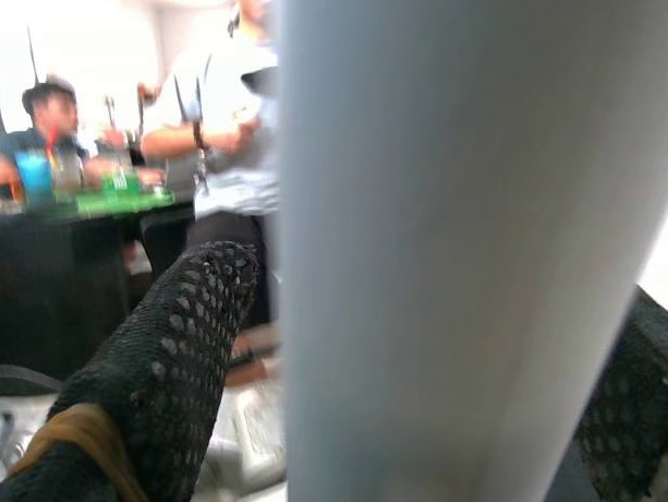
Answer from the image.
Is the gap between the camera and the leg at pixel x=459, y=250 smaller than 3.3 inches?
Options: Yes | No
Yes
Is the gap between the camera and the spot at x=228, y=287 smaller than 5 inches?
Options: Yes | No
Yes
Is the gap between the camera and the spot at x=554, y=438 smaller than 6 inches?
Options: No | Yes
Yes
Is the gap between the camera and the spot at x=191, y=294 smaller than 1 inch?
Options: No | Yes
No
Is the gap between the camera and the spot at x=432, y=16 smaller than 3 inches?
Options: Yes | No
Yes
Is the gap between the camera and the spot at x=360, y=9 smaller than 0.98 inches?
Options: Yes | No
No
